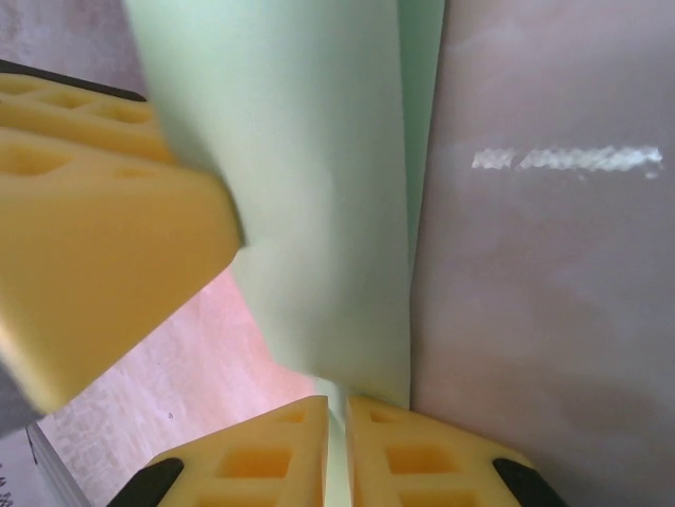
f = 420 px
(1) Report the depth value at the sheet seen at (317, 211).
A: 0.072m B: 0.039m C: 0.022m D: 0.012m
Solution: A: 0.072m
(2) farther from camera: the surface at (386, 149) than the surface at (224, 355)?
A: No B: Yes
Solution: A: No
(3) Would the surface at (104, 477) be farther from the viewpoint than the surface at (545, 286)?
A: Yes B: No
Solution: A: Yes
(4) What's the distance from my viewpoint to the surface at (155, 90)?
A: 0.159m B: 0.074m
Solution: B: 0.074m
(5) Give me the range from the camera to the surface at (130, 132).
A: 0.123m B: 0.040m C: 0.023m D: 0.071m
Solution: D: 0.071m
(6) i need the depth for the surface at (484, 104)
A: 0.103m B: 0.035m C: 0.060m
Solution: C: 0.060m
